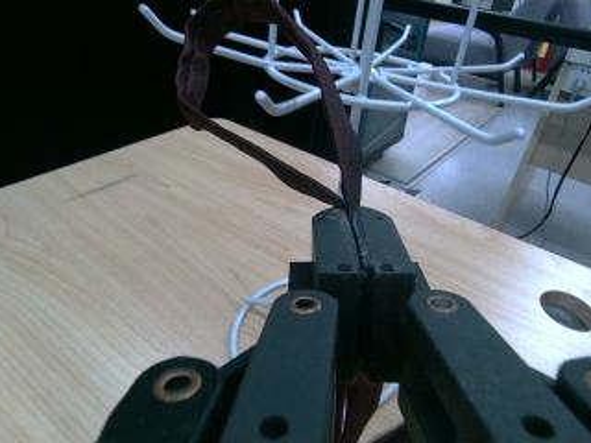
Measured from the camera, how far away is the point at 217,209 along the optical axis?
17.65 inches

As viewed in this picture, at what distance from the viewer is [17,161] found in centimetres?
69.1

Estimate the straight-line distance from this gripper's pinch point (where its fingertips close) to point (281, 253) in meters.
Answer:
0.284

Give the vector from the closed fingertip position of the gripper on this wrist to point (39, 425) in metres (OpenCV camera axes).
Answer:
(-0.171, 0.118, 0.141)

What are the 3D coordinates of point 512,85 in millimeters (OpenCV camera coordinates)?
(1826, -1143, 3266)

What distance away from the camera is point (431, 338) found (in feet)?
0.207

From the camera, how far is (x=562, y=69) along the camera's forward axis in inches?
46.60

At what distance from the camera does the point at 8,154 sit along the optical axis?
2.212 ft

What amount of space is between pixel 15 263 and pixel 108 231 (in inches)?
3.08

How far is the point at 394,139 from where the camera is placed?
2072 millimetres

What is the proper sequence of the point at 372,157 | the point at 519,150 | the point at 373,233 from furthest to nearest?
the point at 519,150
the point at 372,157
the point at 373,233

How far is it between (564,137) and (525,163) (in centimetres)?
14.7

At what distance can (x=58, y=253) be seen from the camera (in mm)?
375

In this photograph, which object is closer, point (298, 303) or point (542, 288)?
point (298, 303)

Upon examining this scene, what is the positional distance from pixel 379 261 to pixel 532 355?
0.303 meters

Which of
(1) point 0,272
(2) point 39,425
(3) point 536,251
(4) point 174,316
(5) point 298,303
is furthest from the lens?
(3) point 536,251

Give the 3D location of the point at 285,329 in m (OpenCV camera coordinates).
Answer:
(-0.002, 0.017, 0.065)

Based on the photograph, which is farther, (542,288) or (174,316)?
(542,288)

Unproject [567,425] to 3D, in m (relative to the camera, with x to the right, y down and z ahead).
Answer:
(0.033, 0.025, 0.046)

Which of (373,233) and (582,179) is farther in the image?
(582,179)

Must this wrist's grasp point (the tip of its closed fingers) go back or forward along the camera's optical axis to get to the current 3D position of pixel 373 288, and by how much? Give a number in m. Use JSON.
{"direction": "back", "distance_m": 0.032}

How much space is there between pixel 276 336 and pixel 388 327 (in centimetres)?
2.9

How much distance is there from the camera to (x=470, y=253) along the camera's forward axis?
41.0cm

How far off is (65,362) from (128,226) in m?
0.159

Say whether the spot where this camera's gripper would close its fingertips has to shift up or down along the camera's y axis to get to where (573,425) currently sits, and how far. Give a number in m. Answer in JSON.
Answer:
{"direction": "down", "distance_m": 0.018}

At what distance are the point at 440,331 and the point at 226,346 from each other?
261mm

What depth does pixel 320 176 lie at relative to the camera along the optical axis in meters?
0.522
